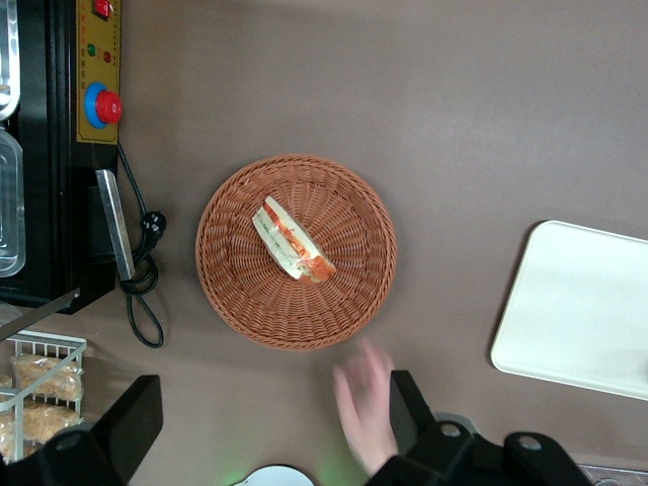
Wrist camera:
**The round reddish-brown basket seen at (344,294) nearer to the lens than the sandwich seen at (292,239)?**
no

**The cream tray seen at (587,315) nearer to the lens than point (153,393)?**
no

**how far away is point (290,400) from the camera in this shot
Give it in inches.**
27.2

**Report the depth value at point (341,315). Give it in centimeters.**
62.3

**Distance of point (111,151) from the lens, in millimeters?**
579

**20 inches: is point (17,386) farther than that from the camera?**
yes

